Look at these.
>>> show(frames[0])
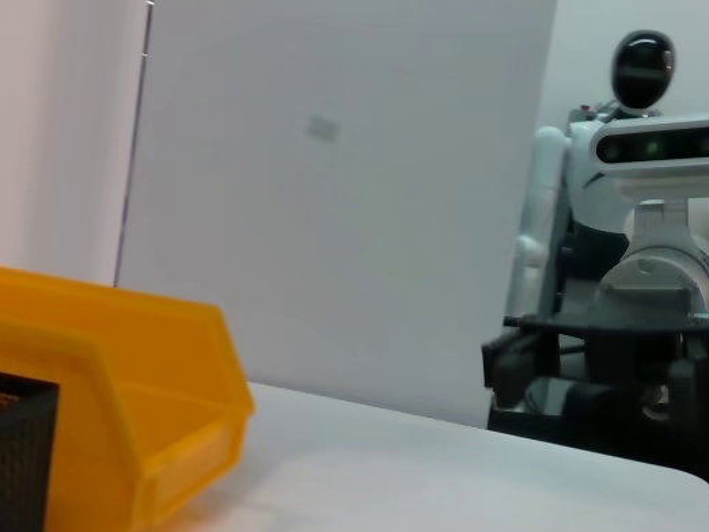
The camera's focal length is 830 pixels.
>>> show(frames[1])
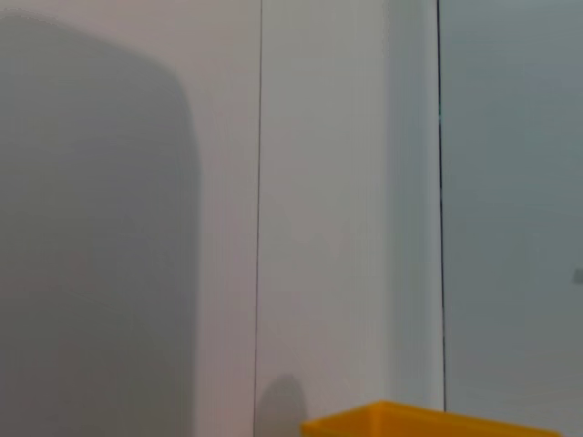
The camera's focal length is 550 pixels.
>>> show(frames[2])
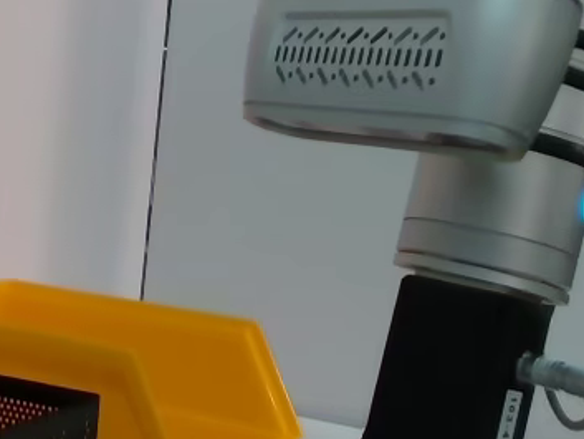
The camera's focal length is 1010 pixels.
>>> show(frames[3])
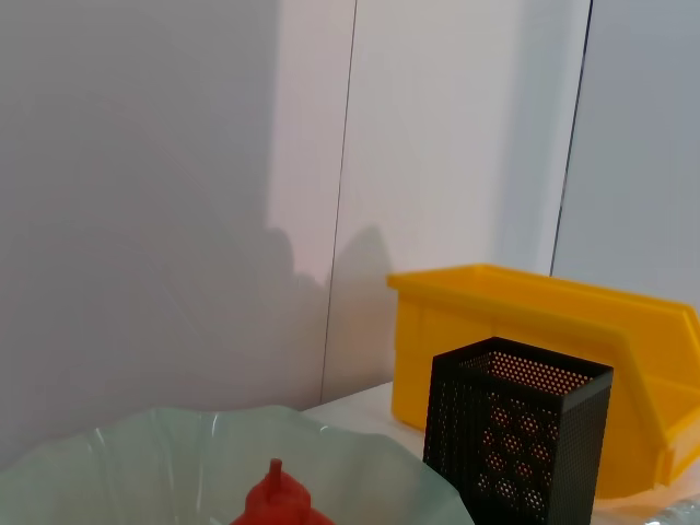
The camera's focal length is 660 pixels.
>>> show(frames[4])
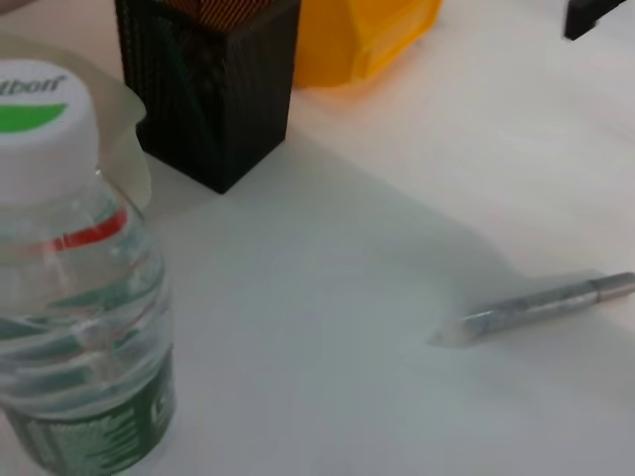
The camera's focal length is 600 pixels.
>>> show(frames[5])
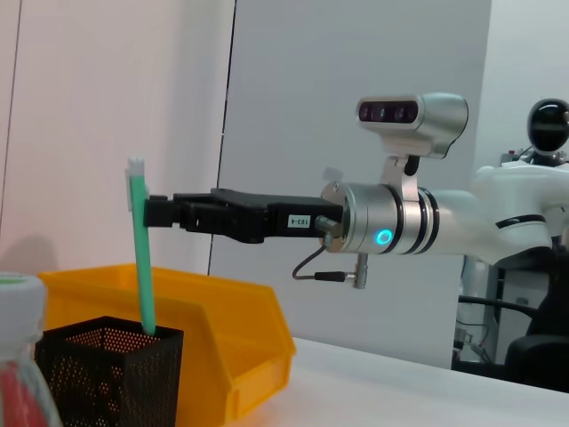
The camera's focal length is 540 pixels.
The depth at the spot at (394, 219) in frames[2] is 838mm.
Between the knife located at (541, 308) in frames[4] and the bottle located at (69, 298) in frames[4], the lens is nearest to the bottle.
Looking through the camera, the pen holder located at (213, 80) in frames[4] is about 301mm away.
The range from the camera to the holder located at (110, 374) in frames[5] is 331mm.
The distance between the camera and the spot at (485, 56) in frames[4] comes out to 505mm.
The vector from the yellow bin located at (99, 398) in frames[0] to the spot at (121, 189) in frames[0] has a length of 475mm.
